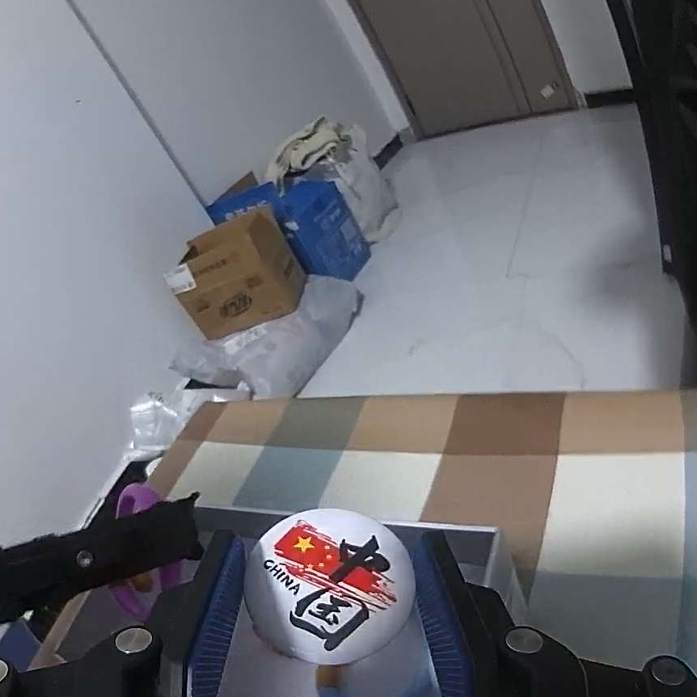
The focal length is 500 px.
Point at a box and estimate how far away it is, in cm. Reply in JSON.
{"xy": [238, 275], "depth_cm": 107.5}
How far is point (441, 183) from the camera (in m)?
1.653
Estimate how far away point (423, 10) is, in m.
1.657
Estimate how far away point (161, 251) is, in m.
1.166
